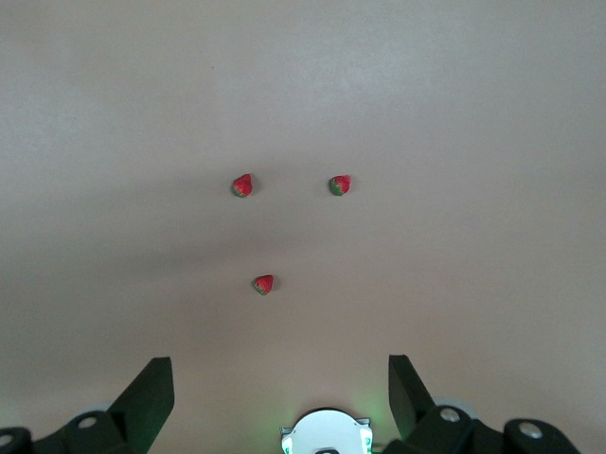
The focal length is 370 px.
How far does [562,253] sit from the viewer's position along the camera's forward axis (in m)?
0.650

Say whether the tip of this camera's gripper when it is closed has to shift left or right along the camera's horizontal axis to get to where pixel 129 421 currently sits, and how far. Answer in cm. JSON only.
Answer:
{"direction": "left", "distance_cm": 4.5}

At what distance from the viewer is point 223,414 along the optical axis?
754mm

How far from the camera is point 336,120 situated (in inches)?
22.85

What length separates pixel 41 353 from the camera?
709 millimetres

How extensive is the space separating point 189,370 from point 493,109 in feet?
2.364

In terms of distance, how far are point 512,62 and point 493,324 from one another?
0.461m

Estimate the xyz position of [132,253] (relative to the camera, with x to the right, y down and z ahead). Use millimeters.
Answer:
(-308, 45, 648)

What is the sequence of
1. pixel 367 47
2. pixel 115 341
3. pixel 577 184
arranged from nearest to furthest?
pixel 367 47, pixel 577 184, pixel 115 341

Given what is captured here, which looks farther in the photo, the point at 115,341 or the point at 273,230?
the point at 115,341

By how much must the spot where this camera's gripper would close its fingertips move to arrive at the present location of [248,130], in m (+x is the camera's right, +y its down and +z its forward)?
(-0.080, -0.216, 0.421)

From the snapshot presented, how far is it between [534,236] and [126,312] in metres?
0.754

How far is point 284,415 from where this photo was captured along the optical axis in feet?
2.482

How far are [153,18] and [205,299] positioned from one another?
0.464 metres

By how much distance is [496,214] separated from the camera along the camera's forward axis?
62.7 cm

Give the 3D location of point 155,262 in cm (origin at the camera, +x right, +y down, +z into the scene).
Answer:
(-26.7, 6.1, 65.3)

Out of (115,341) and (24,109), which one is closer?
(24,109)

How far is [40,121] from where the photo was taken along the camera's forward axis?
579 mm

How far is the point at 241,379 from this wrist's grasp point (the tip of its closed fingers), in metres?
0.626

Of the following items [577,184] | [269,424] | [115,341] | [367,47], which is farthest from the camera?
[269,424]

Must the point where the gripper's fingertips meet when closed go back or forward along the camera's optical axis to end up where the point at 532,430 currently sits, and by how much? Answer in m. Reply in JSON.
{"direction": "back", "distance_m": 0.070}

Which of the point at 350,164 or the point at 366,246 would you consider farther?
the point at 366,246

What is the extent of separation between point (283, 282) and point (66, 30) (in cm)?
51.9

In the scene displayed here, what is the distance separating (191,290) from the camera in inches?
26.35

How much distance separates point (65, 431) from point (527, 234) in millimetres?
708

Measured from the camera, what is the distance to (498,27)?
54.1 centimetres

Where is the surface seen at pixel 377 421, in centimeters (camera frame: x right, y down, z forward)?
(15.1, 40.4, 76.2)
